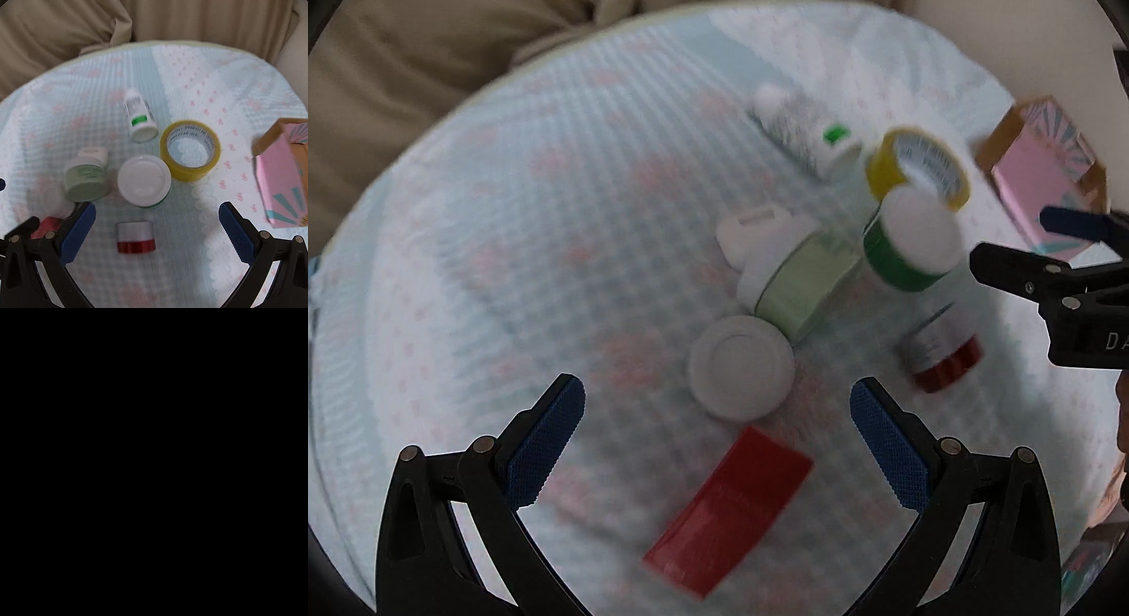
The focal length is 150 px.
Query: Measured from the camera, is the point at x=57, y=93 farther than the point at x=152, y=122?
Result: Yes
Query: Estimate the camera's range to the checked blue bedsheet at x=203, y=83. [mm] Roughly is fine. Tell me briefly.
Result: 314 mm from the camera.
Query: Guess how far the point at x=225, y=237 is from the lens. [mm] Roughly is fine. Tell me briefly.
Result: Around 173 mm.
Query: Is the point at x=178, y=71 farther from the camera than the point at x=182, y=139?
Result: Yes
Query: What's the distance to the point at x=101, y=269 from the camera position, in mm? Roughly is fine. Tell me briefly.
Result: It's 153 mm away.
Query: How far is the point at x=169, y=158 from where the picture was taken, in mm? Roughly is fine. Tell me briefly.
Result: I'd estimate 195 mm.
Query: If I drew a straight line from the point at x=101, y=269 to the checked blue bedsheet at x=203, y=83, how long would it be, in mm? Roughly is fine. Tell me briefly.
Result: Close to 431 mm.
